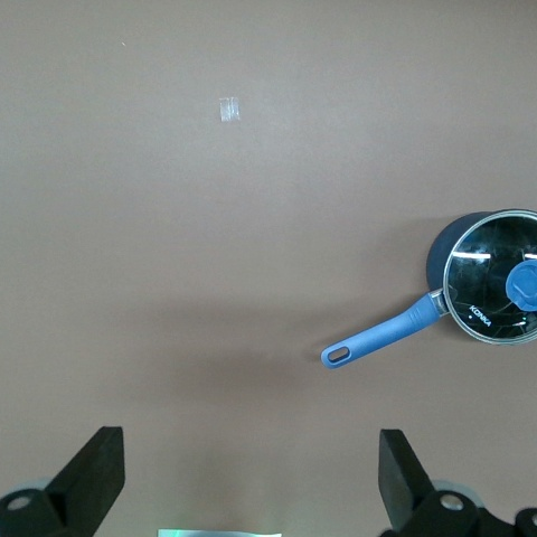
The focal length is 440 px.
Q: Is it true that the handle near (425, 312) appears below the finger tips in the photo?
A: No.
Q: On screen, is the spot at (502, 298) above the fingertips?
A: Yes.
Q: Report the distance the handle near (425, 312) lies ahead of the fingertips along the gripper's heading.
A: Roughly 0.38 m.
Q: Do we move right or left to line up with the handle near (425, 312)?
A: Going by the photo, right.
